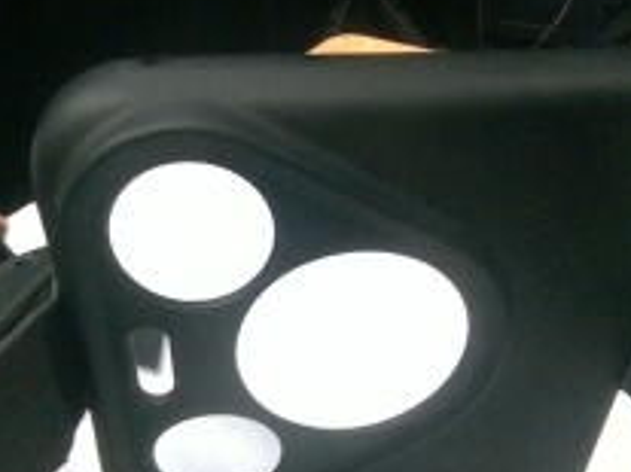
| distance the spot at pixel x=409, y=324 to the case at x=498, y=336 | 12 mm |
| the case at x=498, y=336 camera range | 83 mm |
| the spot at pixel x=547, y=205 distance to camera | 76 mm |
